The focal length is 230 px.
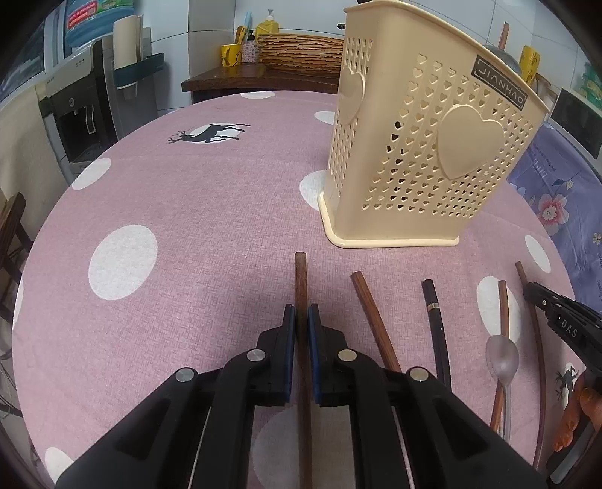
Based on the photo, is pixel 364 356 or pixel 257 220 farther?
pixel 257 220

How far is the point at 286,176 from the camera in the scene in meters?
0.209

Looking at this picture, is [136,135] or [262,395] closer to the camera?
[262,395]

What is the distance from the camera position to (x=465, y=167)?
0.356 feet

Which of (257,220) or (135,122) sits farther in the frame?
(135,122)

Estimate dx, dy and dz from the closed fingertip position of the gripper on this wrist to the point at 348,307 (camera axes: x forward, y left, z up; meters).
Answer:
(0.007, -0.029, 0.001)

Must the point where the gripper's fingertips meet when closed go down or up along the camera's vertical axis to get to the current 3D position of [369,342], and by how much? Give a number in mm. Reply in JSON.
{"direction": "down", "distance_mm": 18}

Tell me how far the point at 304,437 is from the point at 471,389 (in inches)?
4.55

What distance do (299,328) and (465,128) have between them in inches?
5.68

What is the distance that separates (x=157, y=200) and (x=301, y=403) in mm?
195

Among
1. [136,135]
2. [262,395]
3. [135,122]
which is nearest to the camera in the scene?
[262,395]

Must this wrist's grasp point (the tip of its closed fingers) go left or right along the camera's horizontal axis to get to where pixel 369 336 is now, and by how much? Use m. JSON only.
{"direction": "right", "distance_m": 0.040}

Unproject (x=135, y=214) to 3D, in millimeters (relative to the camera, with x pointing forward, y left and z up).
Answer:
(164, 148, 34)

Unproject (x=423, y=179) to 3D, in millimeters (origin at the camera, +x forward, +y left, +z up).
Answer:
(119, -73, 44)

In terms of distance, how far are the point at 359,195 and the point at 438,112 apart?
6.7cm

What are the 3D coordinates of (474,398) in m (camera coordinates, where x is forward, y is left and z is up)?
(0.099, -0.118, -0.100)

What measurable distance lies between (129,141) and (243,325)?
334 mm

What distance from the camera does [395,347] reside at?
12.3 cm

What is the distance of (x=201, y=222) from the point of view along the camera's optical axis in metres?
0.165

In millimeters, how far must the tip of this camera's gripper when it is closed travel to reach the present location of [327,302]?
18

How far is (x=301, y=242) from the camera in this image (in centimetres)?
16.3

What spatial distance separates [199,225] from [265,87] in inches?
23.26

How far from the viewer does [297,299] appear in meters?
0.136

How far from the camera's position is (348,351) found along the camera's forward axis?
76 millimetres

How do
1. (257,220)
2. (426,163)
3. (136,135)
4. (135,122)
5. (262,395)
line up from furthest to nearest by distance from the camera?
(135,122), (136,135), (257,220), (426,163), (262,395)

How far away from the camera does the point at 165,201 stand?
176mm

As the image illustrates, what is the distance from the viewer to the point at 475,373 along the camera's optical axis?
0.363 feet
